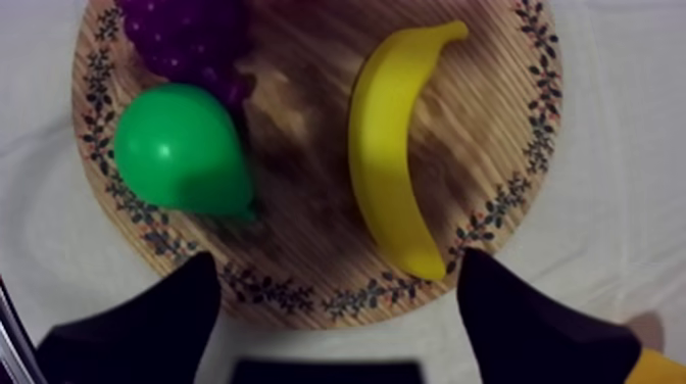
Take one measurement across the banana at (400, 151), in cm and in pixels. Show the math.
Real span ~ 12.7 cm
Opposite edges: (391, 262), (412, 28)
Span in pixels = sqrt((412 - 391)**2 + (262 - 28)**2) = 235 px
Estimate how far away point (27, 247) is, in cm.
21.1
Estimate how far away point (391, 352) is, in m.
0.257
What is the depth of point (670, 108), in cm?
25.1
